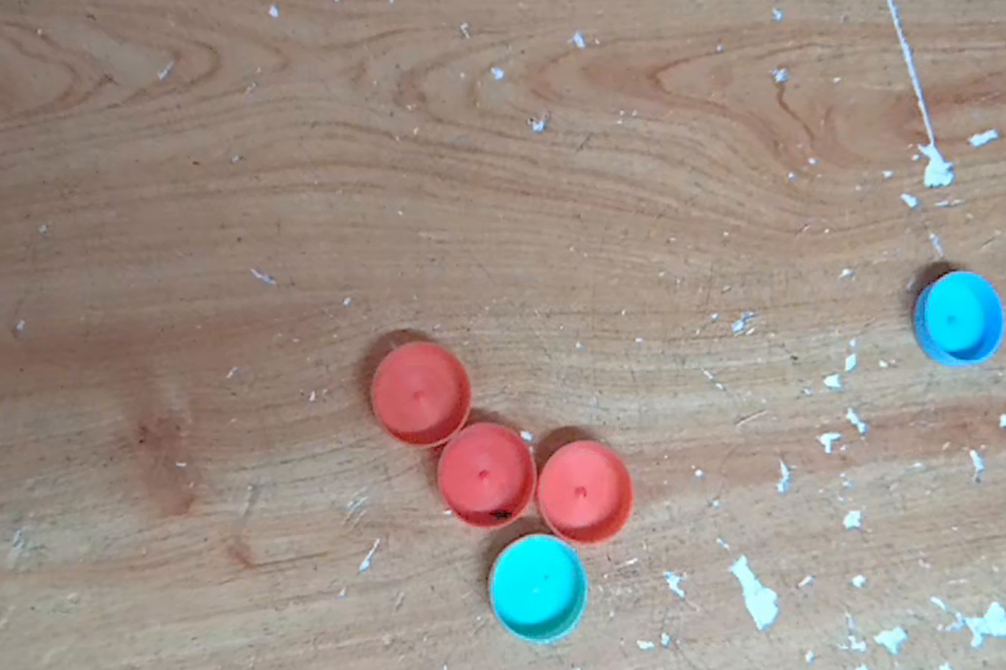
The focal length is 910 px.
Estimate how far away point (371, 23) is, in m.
0.258
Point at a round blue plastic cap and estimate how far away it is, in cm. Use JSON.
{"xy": [543, 586], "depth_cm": 24.6}
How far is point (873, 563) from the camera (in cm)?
26.9
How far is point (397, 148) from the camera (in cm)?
25.5
